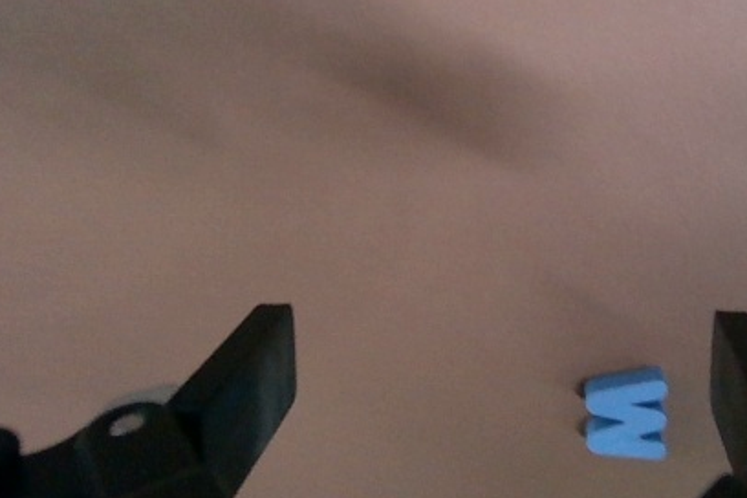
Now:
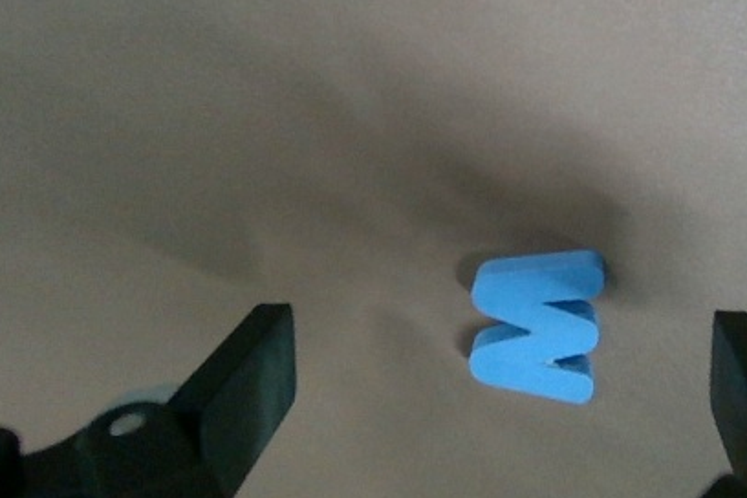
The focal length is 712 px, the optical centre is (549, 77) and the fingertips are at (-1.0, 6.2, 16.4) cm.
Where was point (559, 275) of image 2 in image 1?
[638, 387]
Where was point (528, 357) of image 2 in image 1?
[624, 436]
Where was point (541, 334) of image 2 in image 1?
[630, 422]
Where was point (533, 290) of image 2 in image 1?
[623, 397]
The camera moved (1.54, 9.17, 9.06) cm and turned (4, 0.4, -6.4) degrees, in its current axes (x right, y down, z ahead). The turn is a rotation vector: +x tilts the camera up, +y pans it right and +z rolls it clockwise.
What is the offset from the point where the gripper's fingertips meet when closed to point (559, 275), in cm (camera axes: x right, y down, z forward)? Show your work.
Match in image 1: (638, 387)
Lens distortion: small
Corrected for the turn = (638, 387) rotated by (-4, -0.4, 6.4) degrees = (597, 456)
Disparity in y = 456 - 275 = 181 px
Pixels from centre = 456 - 77 = 379 px
Depth = (focal length · move down - pixels from centre · move ahead) / disparity = (712 · 9.17 - 379 · 9.06) / 181 = (6529.04 - 3433.74) / 181 = 3095.3 / 181 = 17.1 cm
Right of the camera = (x - centre x) · depth / focal length = (559 - 549) · 17.1 / 712 = 0.2 cm
Down from the camera = (y - centre y) · depth / focal length = (275 - 77) · 17.1 / 712 = 4.8 cm
Offset = (right, down, depth) - fingertips = (0.2, 4.8, 17.1) - (-1.0, 6.2, 16.4) = (1.2, -1.4, 0.7) cm
Would the fingertips close on that exact spot? maybe
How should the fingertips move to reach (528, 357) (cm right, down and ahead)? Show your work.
Match in image 1: (624, 436)
Lens distortion: small
Corrected for the turn = (624, 436) rotated by (-4, -0.4, 6.4) degrees = (577, 507)
Disparity in y = 507 - 357 = 150 px
Pixels from centre = 507 - 77 = 430 px
Depth = (focal length · move down - pixels from centre · move ahead) / disparity = (712 · 9.17 - 430 · 9.06) / 150 = (6529.04 - 3895.8) / 150 = 2633.24 / 150 = 17.6 cm
Right of the camera = (x - centre x) · depth / focal length = (528 - 549) · 17.6 / 712 = -0.5 cm
Down from the camera = (y - centre y) · depth / focal length = (357 - 77) · 17.6 / 712 = 6.9 cm
Offset = (right, down, depth) - fingertips = (-0.5, 6.9, 17.6) - (-1.0, 6.2, 16.4) = (0.5, 0.7, 1.2) cm
Would the fingertips close on that exact spot? maybe
